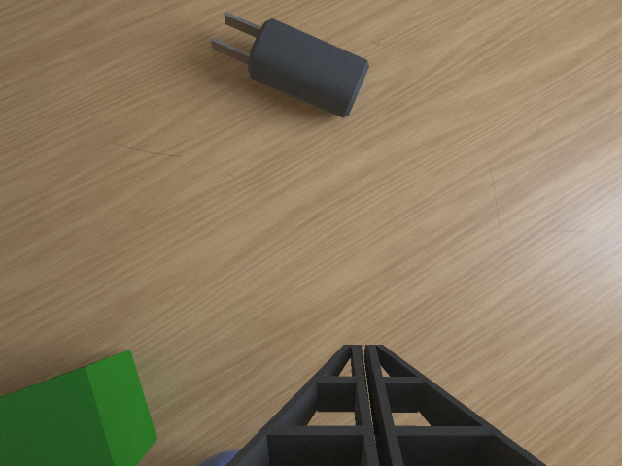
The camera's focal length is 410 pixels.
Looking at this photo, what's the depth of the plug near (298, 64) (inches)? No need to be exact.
6 inches.
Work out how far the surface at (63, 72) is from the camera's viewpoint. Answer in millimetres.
169 millimetres.
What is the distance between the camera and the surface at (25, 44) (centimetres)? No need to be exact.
17 centimetres.
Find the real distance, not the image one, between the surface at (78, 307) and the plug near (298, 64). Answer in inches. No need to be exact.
5 inches.
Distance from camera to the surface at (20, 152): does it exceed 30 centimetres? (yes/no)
No.
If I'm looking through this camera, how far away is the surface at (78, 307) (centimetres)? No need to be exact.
16 centimetres.
